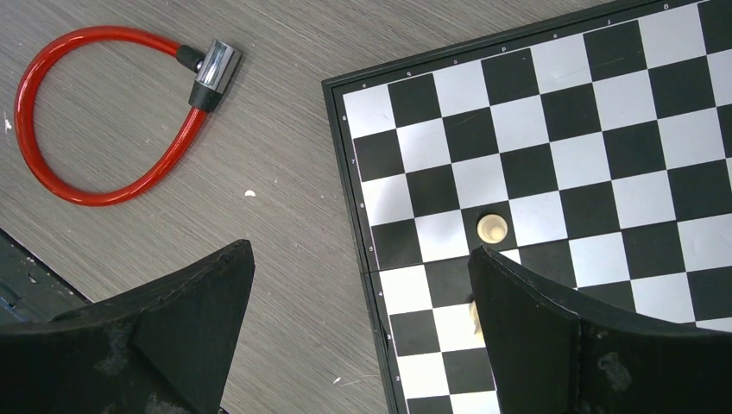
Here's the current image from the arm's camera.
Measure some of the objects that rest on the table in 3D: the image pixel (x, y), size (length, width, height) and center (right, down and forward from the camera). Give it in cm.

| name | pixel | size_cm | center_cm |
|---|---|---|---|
| red cable bike lock | [215, 69] | [22.8, 17.6, 2.3] | [-23.8, -8.0, 34.8] |

